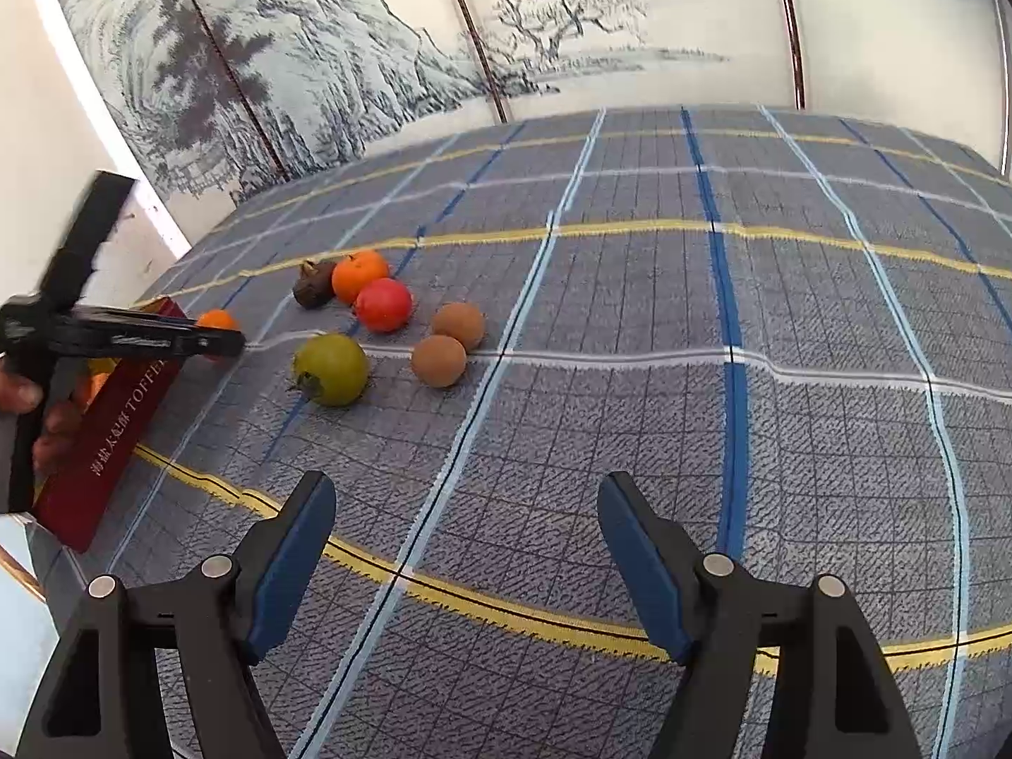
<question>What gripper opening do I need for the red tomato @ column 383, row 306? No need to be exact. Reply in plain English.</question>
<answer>Roughly 3 centimeters.</answer>
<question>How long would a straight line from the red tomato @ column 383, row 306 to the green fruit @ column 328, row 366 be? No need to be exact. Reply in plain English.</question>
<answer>About 5 centimeters.</answer>
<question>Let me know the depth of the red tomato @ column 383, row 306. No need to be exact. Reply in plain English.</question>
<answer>23 centimeters, roughly.</answer>
